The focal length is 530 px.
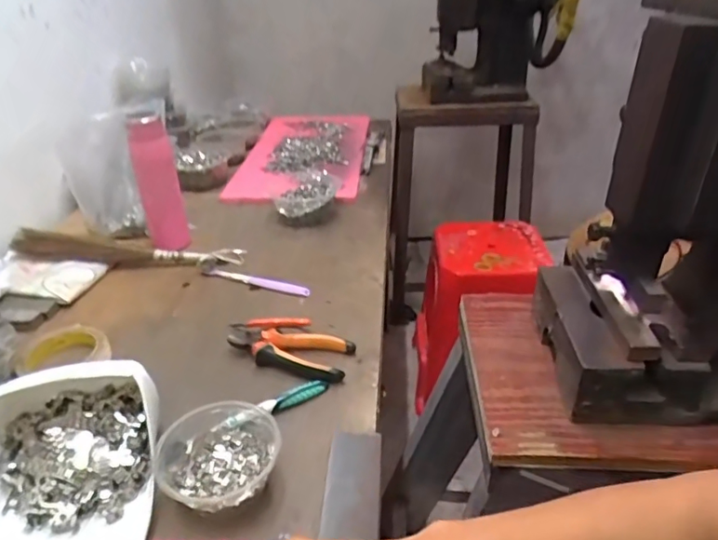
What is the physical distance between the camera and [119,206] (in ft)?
2.968

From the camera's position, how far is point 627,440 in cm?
55.6

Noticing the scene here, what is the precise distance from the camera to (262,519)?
45.4 cm

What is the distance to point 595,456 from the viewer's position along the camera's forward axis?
0.545m

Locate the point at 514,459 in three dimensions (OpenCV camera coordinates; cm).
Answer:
(16.4, 19.9, 55.4)

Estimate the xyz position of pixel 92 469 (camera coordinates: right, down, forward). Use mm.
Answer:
(-233, 175, 461)

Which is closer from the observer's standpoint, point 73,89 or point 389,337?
point 73,89

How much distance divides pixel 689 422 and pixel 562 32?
1270mm

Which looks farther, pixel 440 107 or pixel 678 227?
pixel 440 107

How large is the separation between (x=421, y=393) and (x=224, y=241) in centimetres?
78.6

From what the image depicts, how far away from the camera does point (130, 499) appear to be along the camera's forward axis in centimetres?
46.1

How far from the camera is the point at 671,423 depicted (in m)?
0.575

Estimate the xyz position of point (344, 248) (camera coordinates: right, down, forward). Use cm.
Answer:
(-2.3, -3.5, 84.4)

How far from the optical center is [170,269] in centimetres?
81.2

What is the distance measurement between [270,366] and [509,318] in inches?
13.66

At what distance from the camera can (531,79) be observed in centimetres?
171.4

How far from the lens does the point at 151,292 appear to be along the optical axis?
29.64 inches

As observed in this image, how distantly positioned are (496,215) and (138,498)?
1.978 meters

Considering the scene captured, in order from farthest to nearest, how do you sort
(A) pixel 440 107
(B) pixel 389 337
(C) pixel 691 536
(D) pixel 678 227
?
1. (B) pixel 389 337
2. (A) pixel 440 107
3. (D) pixel 678 227
4. (C) pixel 691 536

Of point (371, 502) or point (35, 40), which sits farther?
point (35, 40)

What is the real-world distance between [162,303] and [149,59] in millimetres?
783

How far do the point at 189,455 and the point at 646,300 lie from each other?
47.7cm

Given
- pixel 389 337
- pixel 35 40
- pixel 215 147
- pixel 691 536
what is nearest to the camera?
pixel 691 536
